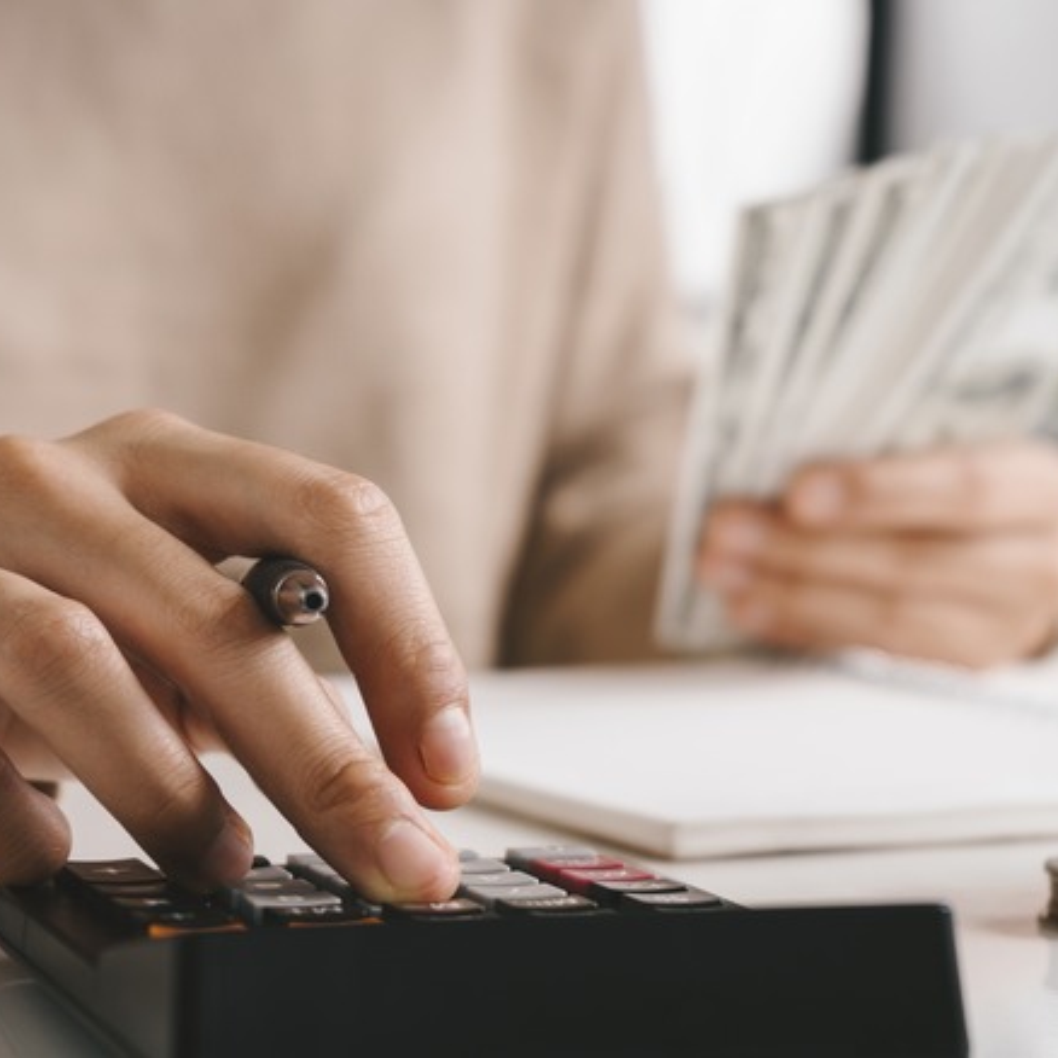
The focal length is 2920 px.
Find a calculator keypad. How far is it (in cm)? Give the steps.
Location: (344, 904)
Endpoints: (68, 890), (730, 904)
Apparent size = sqrt((730 - 68)^2 + (904 - 890)^2) = 662 px
True size: about 9.4 cm
Depth = focal length * true size / apparent size = 2920 * 9.4 / 662 = 41.5 cm
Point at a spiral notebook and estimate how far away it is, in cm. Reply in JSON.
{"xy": [858, 754], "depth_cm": 62.5}
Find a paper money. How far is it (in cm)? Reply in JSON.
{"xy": [923, 310], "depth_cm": 76.0}
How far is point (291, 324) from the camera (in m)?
0.933
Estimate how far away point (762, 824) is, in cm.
53.1
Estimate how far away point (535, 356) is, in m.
1.038
